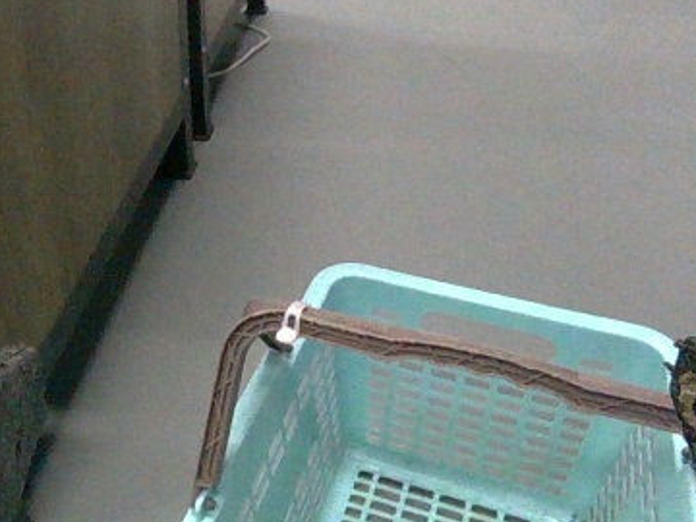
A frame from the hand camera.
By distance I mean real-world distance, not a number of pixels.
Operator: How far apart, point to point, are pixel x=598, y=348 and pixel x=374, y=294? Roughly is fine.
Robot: 7 in
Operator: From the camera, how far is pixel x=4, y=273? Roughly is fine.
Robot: 21 in
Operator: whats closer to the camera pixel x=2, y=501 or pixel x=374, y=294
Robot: pixel x=2, y=501
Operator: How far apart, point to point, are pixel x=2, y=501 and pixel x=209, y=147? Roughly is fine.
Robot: 44 in
